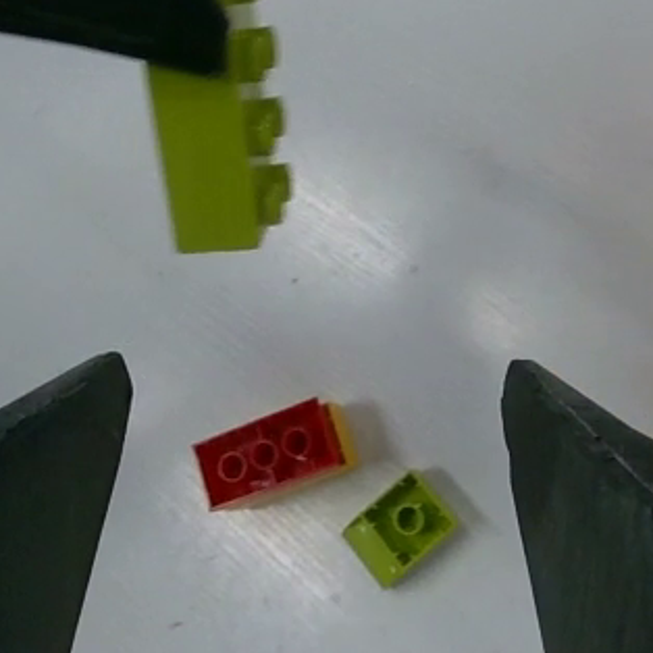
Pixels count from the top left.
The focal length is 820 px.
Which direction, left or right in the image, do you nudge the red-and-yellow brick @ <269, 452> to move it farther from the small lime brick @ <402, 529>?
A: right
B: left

B: left

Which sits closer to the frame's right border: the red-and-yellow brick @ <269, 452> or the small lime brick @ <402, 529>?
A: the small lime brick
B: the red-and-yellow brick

A: the small lime brick

